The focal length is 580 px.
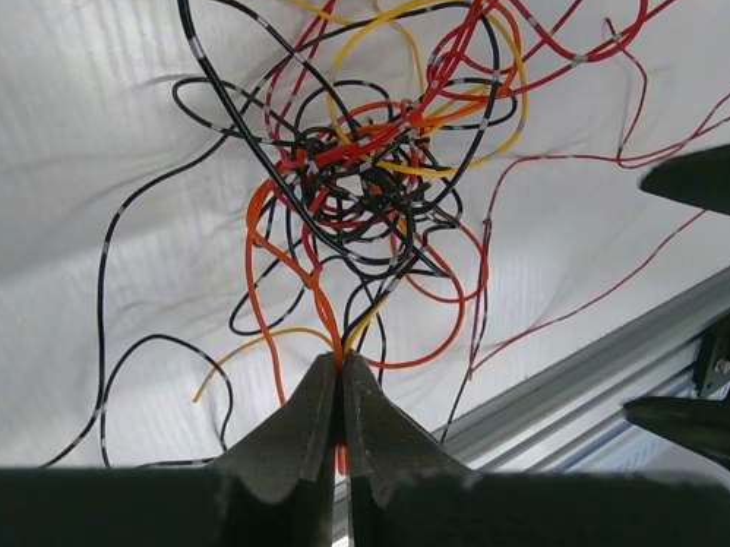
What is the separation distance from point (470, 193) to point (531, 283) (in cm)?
7.5

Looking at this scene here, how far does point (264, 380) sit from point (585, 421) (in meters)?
0.264

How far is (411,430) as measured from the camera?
0.307 ft

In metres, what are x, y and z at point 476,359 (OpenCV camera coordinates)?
(0.058, 0.045, 0.301)

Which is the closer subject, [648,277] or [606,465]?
[648,277]

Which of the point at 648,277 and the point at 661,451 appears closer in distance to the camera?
the point at 648,277

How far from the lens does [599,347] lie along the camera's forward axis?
368mm

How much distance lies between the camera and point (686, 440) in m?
0.142

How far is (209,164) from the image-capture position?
0.183 m

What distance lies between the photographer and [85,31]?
0.495 ft

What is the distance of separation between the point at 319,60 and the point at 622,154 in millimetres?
184

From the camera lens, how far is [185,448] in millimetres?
220

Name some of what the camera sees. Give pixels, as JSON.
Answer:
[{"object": "orange cable", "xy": [258, 240]}]

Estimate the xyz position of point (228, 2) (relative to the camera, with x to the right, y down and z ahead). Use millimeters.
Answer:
(-39, -77, 165)

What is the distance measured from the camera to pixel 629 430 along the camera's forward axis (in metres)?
0.440

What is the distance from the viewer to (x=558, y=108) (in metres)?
0.261

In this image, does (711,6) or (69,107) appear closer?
(69,107)

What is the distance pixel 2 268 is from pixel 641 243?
1.068 ft
